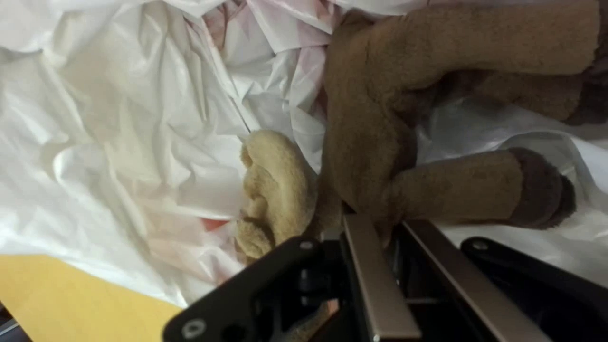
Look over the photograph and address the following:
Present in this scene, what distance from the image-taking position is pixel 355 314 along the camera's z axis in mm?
87

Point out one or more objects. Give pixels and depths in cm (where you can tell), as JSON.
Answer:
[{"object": "brown plush toy moose", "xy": [365, 128], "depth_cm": 14.4}, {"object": "crumpled white plastic bag", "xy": [156, 156]}]

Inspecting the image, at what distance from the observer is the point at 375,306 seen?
82 mm

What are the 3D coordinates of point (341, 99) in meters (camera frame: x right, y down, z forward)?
(0.015, -0.031, 0.148)

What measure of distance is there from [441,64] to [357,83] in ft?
0.11

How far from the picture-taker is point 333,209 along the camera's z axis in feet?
0.51

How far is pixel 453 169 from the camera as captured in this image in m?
0.14

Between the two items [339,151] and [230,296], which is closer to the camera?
[230,296]

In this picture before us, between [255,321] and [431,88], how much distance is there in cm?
10.8

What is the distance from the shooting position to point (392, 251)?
149 millimetres

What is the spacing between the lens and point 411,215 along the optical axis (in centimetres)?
14.3

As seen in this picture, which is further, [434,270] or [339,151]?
[339,151]

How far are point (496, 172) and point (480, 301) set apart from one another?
0.201ft

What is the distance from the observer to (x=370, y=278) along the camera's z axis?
0.09m

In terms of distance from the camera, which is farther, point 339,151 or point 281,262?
point 339,151

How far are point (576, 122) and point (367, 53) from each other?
8.4 centimetres

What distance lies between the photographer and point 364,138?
14.4 cm

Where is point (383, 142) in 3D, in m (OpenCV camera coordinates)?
(0.032, -0.012, 0.142)
